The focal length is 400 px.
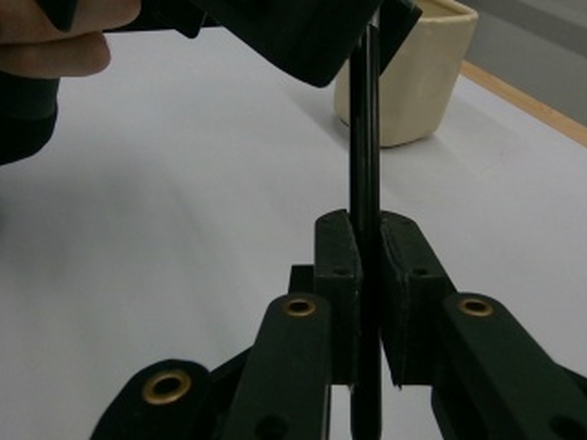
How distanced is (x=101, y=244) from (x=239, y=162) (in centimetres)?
11.3

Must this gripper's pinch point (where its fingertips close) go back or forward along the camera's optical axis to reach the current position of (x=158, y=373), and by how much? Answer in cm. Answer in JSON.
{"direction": "back", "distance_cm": 5.4}

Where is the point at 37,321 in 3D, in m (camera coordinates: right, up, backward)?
(-0.123, -0.049, -0.203)

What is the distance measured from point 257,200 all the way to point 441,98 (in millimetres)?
173

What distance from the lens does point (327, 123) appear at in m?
0.361

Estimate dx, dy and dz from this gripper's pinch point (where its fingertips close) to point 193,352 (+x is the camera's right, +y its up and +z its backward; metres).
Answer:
(-0.066, -0.057, -0.083)

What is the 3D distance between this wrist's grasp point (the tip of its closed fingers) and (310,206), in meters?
0.167

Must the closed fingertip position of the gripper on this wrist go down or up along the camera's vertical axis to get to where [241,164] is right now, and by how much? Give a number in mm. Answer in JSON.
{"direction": "up", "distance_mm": 49}

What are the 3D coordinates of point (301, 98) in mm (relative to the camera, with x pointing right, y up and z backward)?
(9, 120, -393)

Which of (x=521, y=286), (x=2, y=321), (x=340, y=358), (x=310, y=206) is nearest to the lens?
(x=340, y=358)

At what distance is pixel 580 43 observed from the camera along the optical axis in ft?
3.853

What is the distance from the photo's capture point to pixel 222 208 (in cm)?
27.0

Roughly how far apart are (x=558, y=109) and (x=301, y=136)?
52.90 inches

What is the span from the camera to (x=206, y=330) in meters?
0.203

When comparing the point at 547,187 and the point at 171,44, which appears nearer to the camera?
the point at 547,187

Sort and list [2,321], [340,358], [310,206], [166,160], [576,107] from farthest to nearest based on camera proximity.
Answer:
[576,107]
[166,160]
[310,206]
[2,321]
[340,358]

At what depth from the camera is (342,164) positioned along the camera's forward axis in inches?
12.46

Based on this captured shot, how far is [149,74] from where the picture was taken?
405mm

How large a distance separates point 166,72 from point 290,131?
0.514ft

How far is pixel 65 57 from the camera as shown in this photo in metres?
0.173

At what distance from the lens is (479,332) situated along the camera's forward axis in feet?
0.195

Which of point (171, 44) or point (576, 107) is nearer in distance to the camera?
point (171, 44)

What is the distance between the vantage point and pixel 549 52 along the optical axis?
1257 mm

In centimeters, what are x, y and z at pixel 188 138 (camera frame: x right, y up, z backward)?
(-8.4, 6.6, -32.8)

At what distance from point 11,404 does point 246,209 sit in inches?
6.00

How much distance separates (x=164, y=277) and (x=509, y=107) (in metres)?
0.393

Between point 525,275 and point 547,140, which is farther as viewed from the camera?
point 547,140
